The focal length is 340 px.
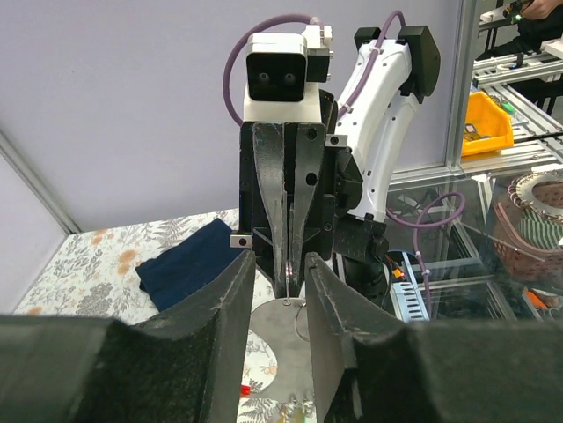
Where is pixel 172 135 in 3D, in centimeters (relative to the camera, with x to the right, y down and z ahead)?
(-25.7, -18.7, 79.2)

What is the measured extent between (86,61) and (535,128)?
1060mm

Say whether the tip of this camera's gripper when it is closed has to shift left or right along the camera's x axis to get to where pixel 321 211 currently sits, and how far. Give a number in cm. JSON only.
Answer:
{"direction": "right", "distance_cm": 3.1}

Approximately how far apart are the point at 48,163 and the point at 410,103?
84.6cm

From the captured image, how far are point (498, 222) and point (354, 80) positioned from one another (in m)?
0.426

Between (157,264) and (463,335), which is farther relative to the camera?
(157,264)

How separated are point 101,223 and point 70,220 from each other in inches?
3.20

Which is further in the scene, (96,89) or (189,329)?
(96,89)

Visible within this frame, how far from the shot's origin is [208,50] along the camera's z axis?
67.5 centimetres

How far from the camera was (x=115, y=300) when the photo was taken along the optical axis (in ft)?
2.315

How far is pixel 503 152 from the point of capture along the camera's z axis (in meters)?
0.802

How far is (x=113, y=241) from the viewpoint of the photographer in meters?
0.864

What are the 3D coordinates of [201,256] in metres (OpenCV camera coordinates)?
(-0.170, 0.083, 0.712)

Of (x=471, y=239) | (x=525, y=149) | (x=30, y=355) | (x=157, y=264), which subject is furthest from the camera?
(x=525, y=149)

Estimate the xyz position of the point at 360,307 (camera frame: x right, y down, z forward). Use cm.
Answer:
(1.9, 2.3, 8.6)

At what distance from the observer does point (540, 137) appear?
82.5 centimetres

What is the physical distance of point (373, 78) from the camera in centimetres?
42.3

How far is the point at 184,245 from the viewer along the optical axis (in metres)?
0.734

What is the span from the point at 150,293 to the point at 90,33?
519mm

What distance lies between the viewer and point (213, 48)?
0.672m

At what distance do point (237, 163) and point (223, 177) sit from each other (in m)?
0.057

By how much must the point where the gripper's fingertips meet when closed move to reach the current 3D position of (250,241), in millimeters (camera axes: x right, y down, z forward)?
(-22, 0, 111)

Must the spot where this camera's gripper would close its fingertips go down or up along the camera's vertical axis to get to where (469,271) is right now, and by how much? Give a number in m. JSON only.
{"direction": "down", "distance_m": 0.076}

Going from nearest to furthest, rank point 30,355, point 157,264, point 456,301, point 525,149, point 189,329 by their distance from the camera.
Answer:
point 30,355, point 189,329, point 456,301, point 157,264, point 525,149

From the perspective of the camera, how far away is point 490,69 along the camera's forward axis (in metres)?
1.146

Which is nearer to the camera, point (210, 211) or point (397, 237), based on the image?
point (397, 237)

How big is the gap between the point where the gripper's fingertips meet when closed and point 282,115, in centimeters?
13.5
